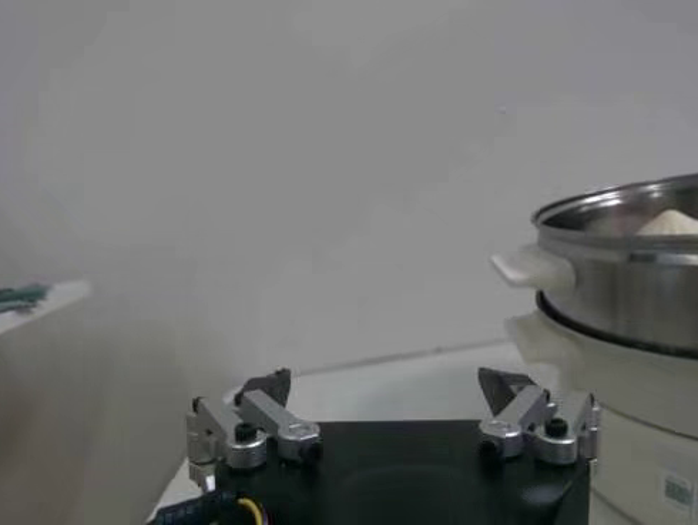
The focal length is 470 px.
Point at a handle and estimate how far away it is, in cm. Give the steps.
Pixel: (539, 270)
Endpoints: (495, 267), (571, 267)
Size in the image = 571 − 495 = 76 px
True size ≈ 5.7 cm
Depth = focal length × true size ÷ size in the image = 470 × 5.7 ÷ 76 = 35.2 cm
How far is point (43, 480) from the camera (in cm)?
74.2
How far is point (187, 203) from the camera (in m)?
0.648
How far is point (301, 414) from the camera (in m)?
0.589
